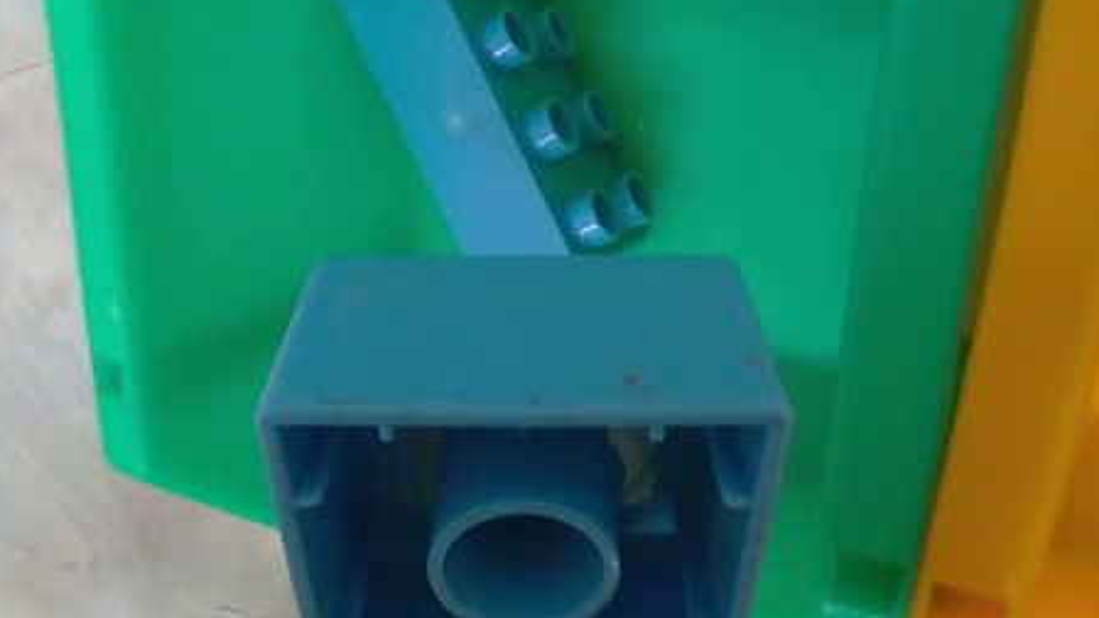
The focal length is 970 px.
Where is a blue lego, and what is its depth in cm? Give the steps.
Position in the image: (528, 450)
Edge pixels: (298, 594), (751, 594)
Apparent size = 751 − 298 = 453 px
Actual size ≈ 3.1 cm
Depth = focal length × actual size / apparent size = 970 × 3.1 / 453 = 6.6 cm
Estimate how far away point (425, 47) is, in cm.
15.7
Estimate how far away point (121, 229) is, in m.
0.14
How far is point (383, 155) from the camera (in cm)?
19.1
